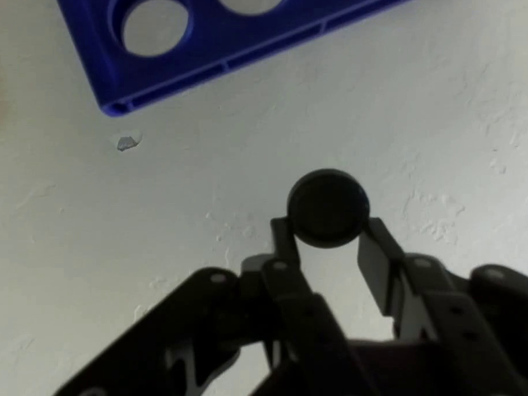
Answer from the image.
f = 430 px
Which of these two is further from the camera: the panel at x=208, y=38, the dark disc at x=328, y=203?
dark disc

